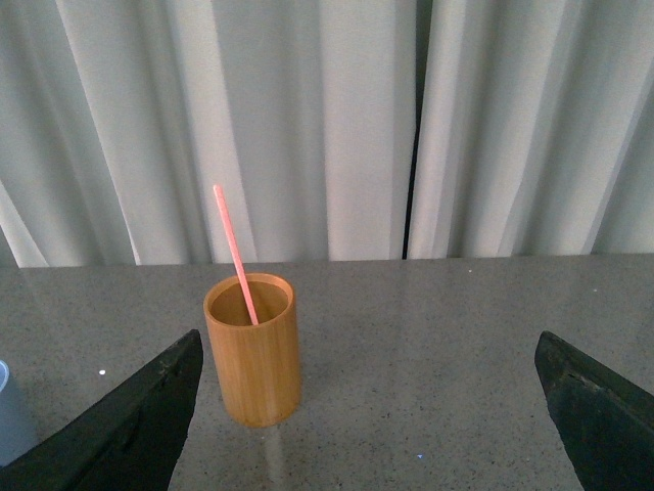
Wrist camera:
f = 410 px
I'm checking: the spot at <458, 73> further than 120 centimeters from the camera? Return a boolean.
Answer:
false
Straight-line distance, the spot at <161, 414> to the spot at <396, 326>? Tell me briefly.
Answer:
Around 46.8 centimeters, point to point.
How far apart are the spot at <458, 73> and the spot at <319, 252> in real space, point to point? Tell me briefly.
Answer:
approx 34.6 centimeters
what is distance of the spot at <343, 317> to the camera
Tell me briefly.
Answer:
Somewhere near 54.4 centimeters.
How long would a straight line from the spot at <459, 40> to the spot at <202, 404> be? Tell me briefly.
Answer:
51.1 centimeters or so.
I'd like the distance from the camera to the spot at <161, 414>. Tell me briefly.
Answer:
About 8.0 centimeters.
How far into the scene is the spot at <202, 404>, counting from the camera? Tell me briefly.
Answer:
Close to 42.2 centimeters.
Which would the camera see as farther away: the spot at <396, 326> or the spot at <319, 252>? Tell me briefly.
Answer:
Looks like the spot at <319, 252>.
